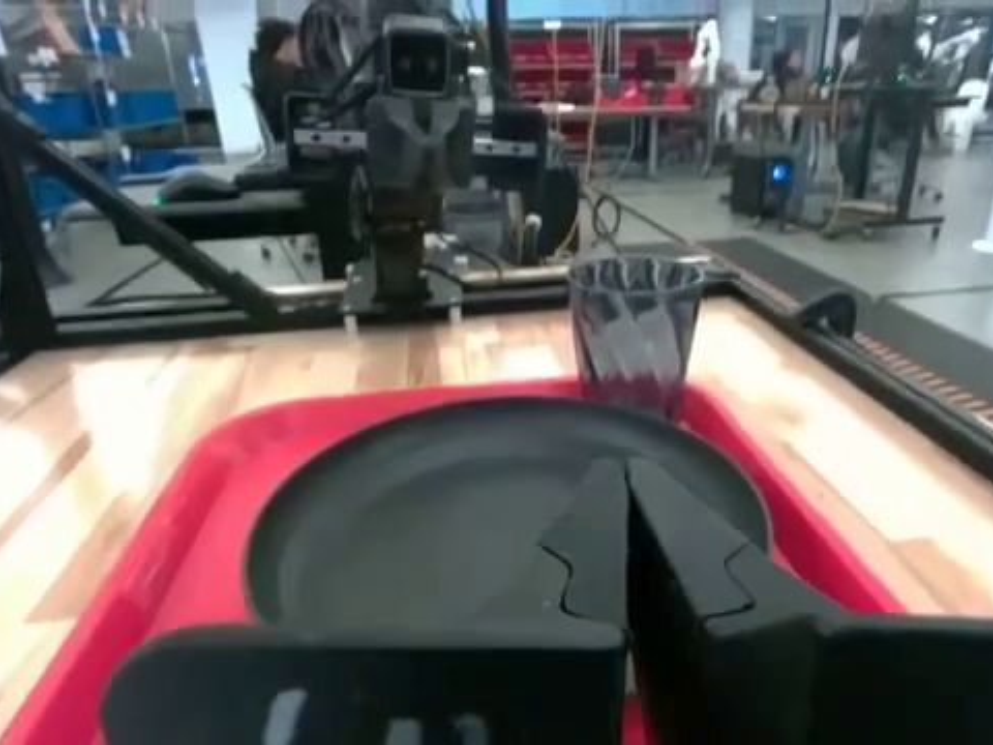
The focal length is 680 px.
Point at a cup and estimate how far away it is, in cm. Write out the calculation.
Pixel: (640, 303)
Opposite edges: (572, 318), (691, 343)
Size in the image = √((691 − 572)² + (343 − 318)²) = 122 px
Actual size ≈ 8.0 cm
Depth = focal length × actual size ÷ size in the image = 680 × 8.0 ÷ 122 = 44.6 cm
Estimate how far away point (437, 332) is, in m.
0.667
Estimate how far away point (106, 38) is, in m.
3.816
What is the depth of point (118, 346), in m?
0.645
